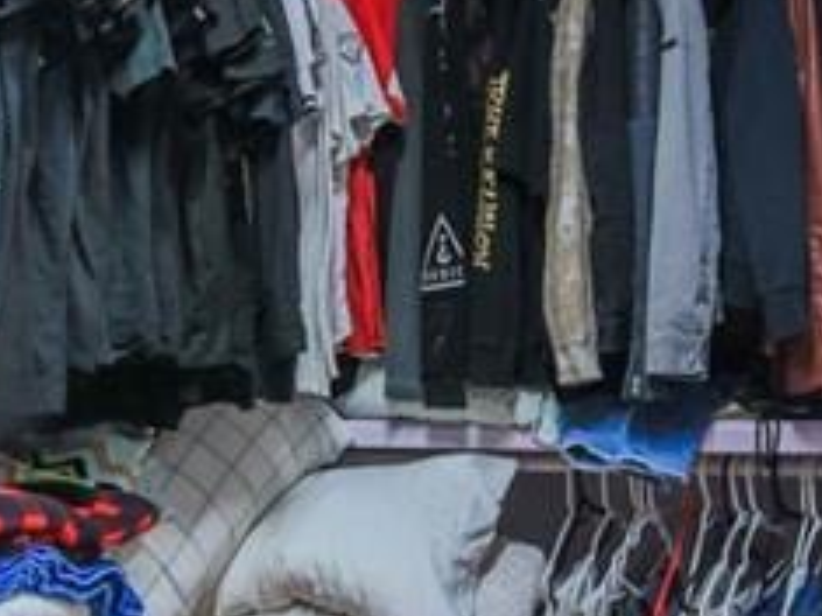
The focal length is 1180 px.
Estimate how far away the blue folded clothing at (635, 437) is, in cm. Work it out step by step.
Edges: (557, 421), (713, 421)
True size: about 27.7 cm
Apparent size = 713 - 557 = 156 px
Distance = focal length * true size / apparent size = 1180 * 27.7 / 156 = 209.5 cm
